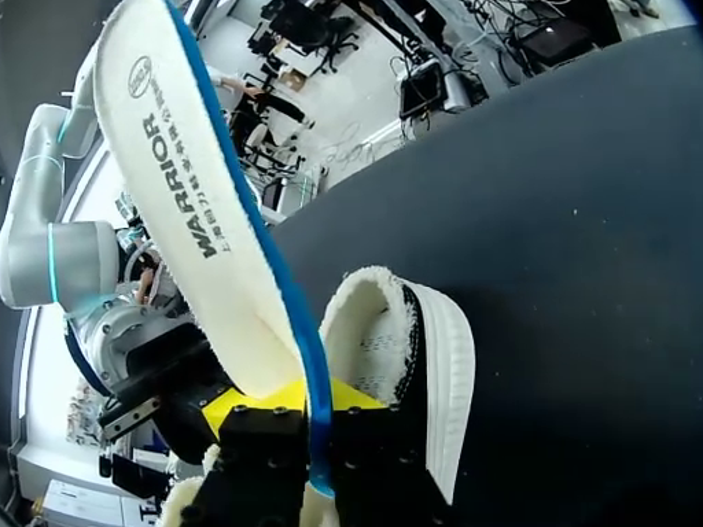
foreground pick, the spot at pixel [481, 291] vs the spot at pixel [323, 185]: the spot at pixel [481, 291]
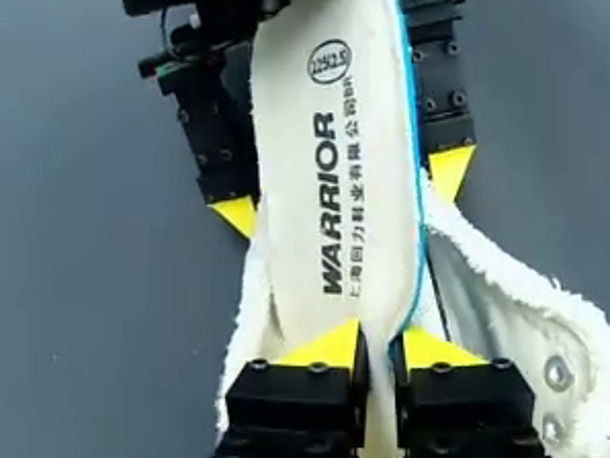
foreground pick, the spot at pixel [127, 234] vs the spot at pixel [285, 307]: the spot at pixel [285, 307]
